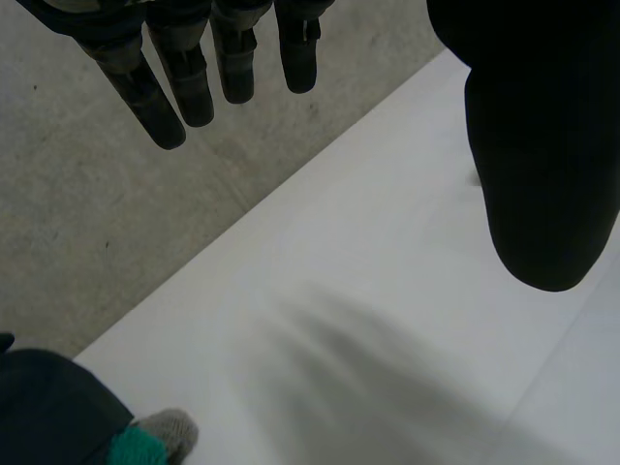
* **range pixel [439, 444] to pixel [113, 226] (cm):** 53.3
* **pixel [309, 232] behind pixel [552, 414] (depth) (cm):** 28.4
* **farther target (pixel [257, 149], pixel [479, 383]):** pixel [257, 149]
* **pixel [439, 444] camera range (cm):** 19.1
